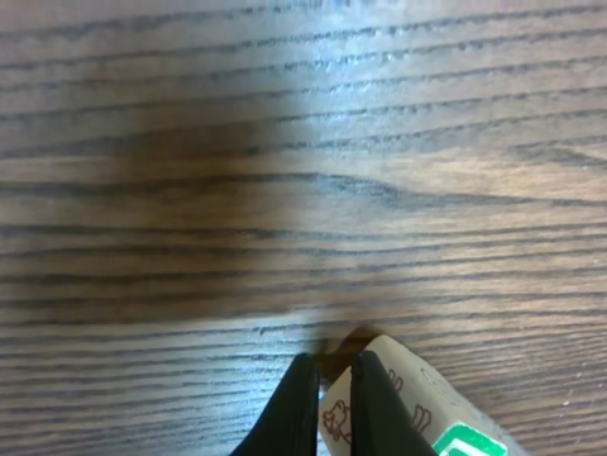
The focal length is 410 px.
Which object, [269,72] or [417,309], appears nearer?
[269,72]

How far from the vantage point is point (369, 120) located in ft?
0.34

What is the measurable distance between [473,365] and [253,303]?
72 mm

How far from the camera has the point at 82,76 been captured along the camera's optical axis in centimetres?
9.3

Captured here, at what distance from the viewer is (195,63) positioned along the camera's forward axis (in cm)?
9.5

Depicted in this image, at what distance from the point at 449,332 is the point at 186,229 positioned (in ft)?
0.27

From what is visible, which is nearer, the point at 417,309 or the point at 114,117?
the point at 114,117

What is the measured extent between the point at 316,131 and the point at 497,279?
7.0cm

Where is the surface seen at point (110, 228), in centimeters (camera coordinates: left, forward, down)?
(4.6, 10.2, 0.0)

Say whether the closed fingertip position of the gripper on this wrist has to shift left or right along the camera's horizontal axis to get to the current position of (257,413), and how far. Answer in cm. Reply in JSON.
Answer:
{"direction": "left", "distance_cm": 1.8}

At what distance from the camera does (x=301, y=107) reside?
101 millimetres

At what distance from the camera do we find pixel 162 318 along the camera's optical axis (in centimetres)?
10.9

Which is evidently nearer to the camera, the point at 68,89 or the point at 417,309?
the point at 68,89

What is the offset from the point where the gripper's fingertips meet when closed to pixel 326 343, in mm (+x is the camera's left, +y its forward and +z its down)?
(-2, 22, -1)

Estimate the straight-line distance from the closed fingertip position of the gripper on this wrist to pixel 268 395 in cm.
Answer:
3.1

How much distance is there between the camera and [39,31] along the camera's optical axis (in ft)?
0.29

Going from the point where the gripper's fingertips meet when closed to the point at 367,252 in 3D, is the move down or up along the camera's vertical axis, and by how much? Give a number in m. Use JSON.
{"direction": "up", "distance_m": 0.027}

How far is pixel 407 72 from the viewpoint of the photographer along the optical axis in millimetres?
102

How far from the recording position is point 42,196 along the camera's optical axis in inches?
3.85

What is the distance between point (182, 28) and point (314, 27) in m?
0.03

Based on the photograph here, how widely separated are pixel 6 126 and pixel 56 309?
4.4 centimetres

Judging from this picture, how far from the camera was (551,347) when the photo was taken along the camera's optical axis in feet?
0.42

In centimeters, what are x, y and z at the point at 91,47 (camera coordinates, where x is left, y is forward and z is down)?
(4.6, 9.2, -3.9)

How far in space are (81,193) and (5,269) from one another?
26 mm

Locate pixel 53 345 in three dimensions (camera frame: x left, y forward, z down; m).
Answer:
(0.062, 0.106, 0.029)
